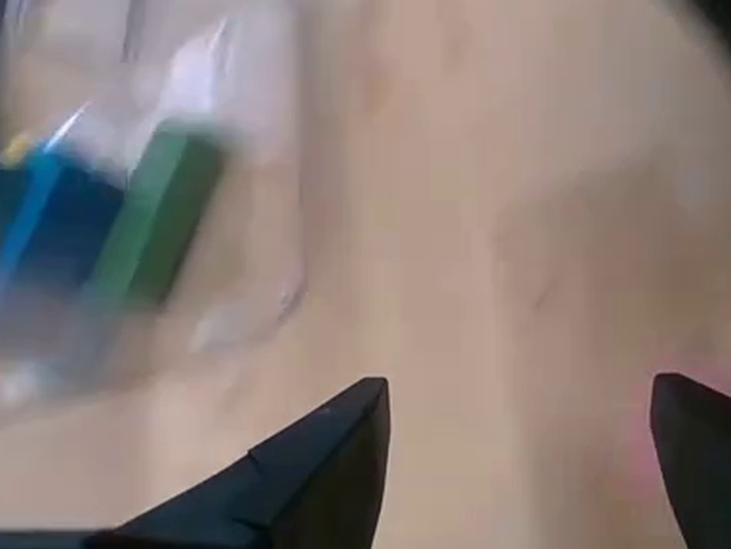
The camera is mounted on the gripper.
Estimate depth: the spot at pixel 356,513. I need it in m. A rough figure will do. Roughly 0.08 m
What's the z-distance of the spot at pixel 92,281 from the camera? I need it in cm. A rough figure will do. Roughly 25 cm
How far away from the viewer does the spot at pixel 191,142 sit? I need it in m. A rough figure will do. Roughly 0.25 m
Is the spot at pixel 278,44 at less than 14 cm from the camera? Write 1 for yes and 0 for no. 0
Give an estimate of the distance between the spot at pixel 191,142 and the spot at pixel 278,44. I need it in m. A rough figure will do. Roughly 0.06 m
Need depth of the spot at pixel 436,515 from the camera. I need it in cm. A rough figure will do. Roughly 16 cm
